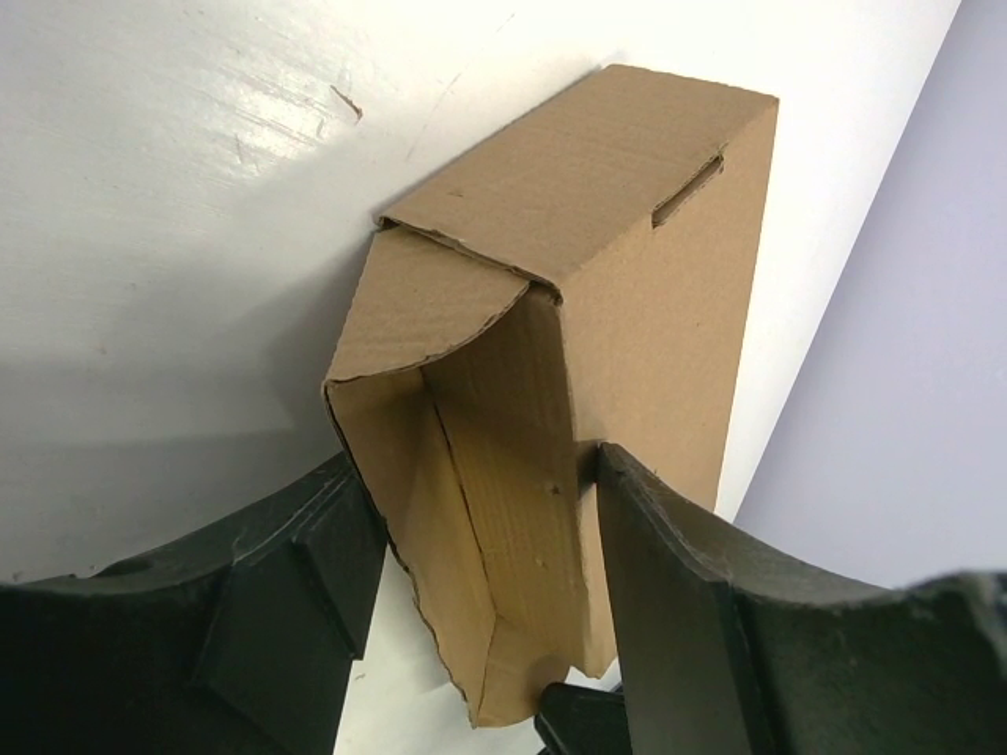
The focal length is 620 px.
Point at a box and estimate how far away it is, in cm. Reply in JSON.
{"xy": [551, 302], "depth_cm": 10.7}
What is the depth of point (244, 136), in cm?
10.5
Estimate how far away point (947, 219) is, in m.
0.59
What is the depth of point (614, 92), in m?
0.16
